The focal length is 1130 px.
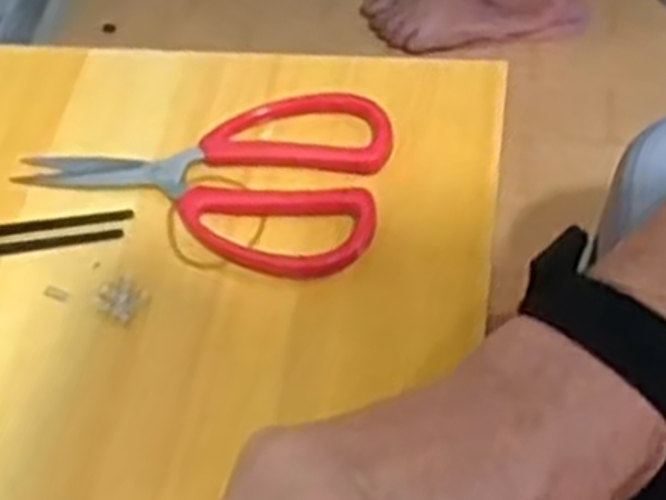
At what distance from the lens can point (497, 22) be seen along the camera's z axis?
124.2cm

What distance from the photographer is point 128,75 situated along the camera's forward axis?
551 millimetres

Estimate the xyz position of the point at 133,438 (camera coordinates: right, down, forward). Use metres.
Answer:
(-0.074, 0.070, 0.429)

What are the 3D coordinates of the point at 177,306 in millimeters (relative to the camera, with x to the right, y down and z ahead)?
(-64, 23, 466)

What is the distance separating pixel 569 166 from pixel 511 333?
2.856 feet

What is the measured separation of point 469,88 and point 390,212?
8.7cm

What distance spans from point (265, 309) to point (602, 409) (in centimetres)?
19.0

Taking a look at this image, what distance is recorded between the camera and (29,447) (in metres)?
0.429

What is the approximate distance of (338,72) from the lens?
538mm

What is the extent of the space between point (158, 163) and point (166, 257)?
5.0cm

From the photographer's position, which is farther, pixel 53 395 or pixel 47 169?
pixel 47 169

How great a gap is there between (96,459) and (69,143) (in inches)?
6.51

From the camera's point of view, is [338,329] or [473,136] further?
[473,136]

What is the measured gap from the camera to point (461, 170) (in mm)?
480

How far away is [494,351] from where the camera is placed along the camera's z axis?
31.8cm

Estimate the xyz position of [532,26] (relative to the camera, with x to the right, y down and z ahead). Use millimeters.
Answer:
(226, -252, 1250)

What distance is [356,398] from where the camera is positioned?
0.430 meters

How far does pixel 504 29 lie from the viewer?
1.248 meters

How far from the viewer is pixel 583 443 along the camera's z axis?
293 millimetres

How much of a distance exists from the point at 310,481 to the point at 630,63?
105.1 centimetres
